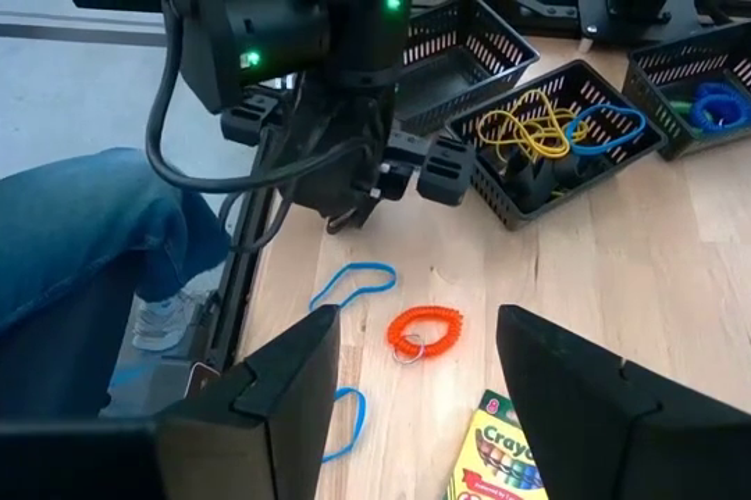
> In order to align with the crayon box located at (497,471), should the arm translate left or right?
Right
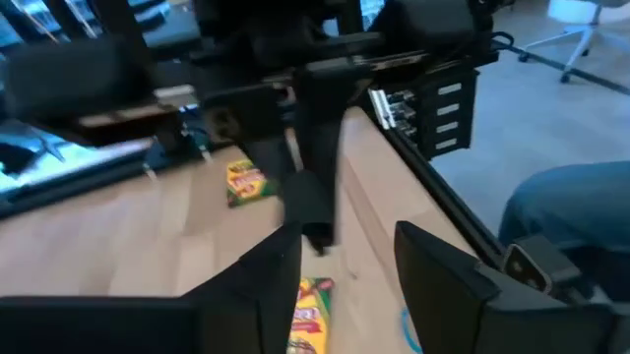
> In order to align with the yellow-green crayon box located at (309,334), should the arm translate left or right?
Left
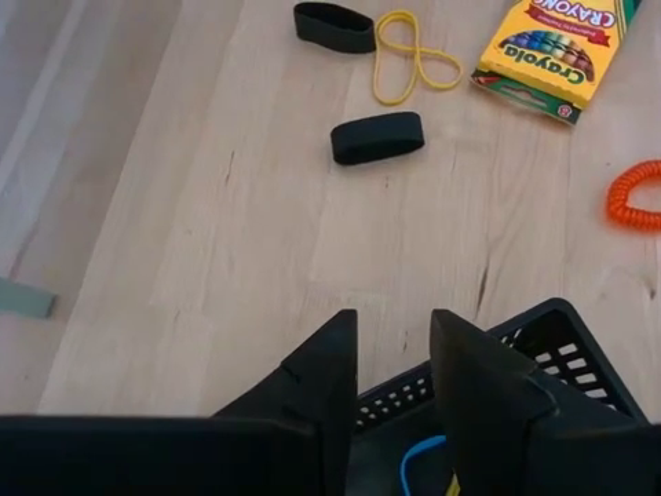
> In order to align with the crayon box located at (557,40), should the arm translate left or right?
Right
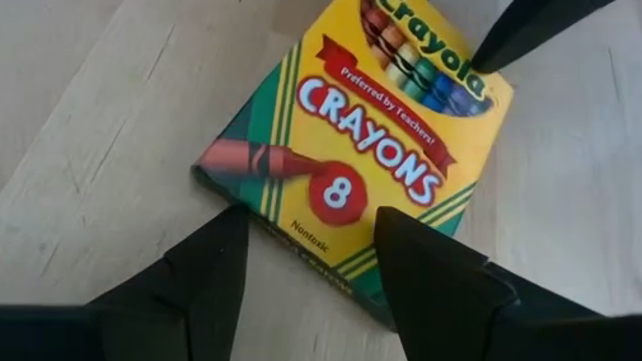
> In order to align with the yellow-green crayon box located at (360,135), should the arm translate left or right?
Right
